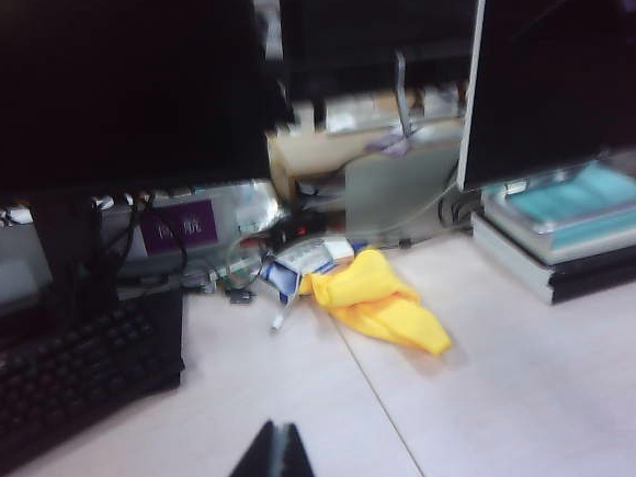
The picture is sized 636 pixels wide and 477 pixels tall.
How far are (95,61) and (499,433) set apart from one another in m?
0.592

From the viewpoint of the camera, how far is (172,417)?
62.1cm

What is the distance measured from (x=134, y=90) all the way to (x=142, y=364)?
13.37 inches

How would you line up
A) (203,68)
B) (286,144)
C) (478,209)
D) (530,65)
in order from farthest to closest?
1. (286,144)
2. (478,209)
3. (530,65)
4. (203,68)

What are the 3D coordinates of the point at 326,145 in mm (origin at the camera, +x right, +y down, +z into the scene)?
(16, -186, 990)

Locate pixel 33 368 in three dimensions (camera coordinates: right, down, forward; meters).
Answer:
(-0.353, 0.162, 0.631)

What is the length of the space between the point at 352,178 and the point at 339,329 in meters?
0.272

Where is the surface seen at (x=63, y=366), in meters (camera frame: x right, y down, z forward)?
(-0.317, 0.160, 0.633)

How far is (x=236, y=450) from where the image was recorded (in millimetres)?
577

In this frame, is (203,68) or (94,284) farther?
(94,284)

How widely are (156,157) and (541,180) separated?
67.9 cm

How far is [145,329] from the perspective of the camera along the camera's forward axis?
68.4cm

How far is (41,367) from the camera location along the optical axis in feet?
2.071

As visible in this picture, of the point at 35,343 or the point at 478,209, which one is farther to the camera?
the point at 478,209

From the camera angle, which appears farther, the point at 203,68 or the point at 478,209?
the point at 478,209

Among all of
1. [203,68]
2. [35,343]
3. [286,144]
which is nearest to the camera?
[203,68]

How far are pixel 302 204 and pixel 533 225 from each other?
1.305 ft

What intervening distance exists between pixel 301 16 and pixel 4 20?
1.671ft

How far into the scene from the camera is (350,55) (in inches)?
36.30

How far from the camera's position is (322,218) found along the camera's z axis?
0.903 m

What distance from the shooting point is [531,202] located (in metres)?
0.839

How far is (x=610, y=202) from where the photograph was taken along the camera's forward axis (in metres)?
0.827

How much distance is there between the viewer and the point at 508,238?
840 mm
